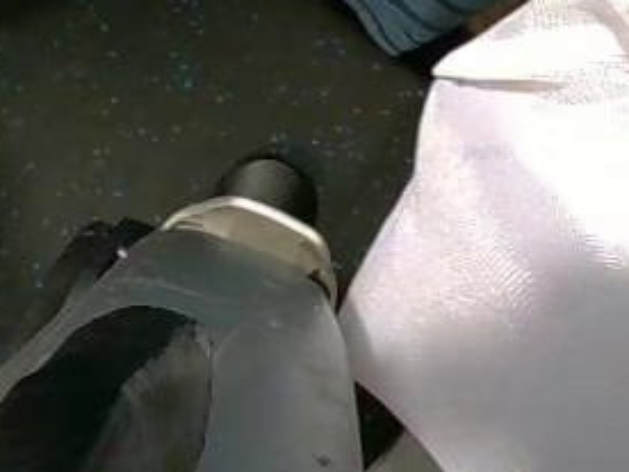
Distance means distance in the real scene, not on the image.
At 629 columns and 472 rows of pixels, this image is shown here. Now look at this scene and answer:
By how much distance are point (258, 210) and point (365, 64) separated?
31.9 centimetres

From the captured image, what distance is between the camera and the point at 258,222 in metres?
0.289

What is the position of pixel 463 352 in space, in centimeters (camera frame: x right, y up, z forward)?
(3.3, -2.5, 20.0)

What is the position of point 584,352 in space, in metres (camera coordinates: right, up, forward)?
(0.049, -0.021, 0.165)

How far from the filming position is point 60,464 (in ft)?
0.227

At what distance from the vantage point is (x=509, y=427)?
178mm

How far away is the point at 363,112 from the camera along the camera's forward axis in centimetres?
59.8

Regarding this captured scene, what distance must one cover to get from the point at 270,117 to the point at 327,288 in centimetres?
30.9

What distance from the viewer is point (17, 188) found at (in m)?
0.606

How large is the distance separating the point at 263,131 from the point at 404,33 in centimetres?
13.3

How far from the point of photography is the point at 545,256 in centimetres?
18.7

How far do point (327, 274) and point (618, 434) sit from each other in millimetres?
165

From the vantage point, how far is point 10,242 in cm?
61.0

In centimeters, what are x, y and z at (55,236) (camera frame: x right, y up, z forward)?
(-16.5, 0.0, 60.8)

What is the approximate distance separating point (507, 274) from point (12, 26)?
1.569 feet

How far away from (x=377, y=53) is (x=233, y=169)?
0.118m

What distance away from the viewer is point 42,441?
0.232ft

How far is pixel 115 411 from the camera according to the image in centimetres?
7.5
